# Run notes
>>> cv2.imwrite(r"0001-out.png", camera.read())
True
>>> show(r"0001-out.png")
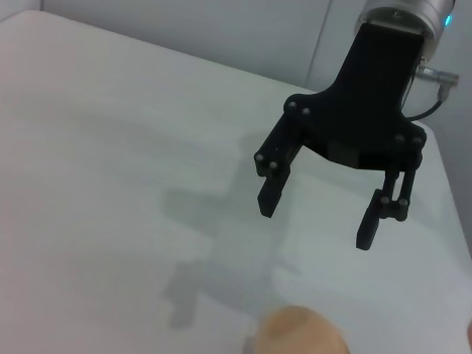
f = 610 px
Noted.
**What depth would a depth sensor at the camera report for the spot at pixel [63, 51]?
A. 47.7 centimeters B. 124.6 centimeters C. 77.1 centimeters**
C.

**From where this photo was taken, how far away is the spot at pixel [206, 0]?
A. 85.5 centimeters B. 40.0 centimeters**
A.

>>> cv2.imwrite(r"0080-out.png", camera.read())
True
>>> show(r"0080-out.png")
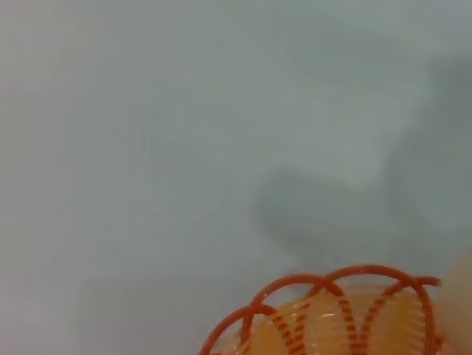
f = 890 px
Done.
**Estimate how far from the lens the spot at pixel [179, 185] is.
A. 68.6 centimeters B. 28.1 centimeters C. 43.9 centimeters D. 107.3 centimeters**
C.

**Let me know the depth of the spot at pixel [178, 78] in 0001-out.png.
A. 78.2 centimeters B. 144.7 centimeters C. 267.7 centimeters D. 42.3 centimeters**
A.

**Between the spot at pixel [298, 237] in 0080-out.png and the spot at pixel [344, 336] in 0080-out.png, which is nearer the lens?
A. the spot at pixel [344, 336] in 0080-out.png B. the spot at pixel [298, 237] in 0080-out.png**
A.

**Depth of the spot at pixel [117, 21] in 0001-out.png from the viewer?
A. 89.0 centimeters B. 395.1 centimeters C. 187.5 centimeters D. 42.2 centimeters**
A.

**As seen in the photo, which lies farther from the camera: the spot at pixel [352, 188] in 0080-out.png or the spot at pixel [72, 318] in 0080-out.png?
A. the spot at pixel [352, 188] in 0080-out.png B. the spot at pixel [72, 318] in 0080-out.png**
A.

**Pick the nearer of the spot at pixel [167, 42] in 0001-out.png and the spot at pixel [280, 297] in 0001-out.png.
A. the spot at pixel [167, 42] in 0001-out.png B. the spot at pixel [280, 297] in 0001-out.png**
B.

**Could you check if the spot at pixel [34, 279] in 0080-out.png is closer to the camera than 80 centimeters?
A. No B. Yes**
B.

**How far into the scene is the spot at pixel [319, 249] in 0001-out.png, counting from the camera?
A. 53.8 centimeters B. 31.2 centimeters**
A.

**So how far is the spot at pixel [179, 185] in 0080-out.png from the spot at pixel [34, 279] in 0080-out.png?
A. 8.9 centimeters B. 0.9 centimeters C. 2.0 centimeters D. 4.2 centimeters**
A.

